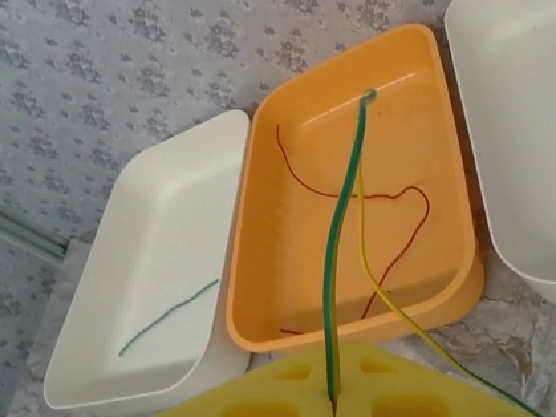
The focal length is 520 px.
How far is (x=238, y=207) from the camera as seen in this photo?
1.905ft

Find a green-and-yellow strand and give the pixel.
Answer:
[329,254]

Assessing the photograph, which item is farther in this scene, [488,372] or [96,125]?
[96,125]

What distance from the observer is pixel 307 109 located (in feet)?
2.20

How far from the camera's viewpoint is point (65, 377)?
64.2 cm

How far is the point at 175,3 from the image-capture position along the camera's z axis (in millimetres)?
582

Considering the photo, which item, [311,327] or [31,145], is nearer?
[311,327]

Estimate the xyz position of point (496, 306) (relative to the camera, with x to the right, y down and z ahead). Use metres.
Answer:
(0.182, 0.081, 0.419)

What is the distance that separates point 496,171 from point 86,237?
2.370 feet

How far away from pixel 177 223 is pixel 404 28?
16.49 inches

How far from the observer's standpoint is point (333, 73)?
2.063 ft

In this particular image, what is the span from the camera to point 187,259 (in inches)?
27.89

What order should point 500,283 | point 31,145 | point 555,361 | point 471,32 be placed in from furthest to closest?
point 31,145, point 471,32, point 500,283, point 555,361

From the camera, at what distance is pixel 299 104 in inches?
26.25

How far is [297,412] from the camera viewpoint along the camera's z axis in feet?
0.23

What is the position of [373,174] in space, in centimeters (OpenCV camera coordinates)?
(10.8, -3.8, 57.4)

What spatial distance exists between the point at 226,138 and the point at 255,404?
26.29 inches

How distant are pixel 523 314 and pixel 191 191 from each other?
51.5 cm
